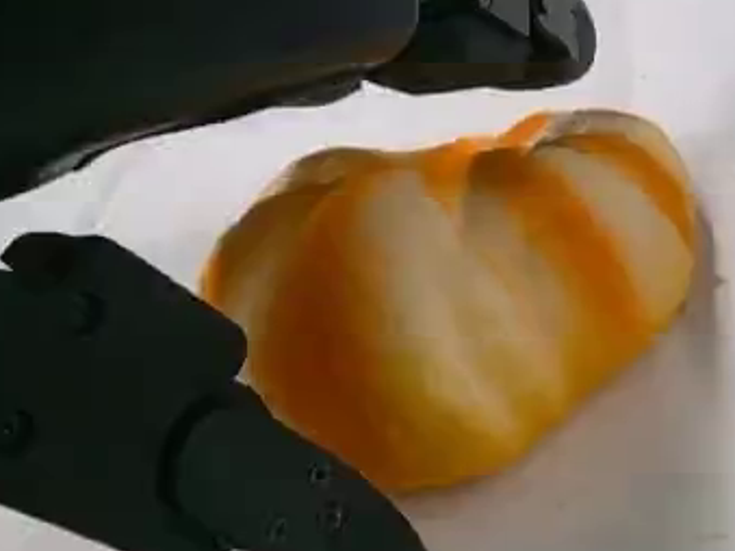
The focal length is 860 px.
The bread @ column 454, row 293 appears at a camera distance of 15 cm.
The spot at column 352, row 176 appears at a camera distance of 16 cm.
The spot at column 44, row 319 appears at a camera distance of 9 cm.
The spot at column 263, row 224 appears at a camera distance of 16 cm.
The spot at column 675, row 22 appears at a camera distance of 24 cm.
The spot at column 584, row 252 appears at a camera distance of 15 cm.
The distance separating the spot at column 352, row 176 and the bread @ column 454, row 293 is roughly 3 cm.
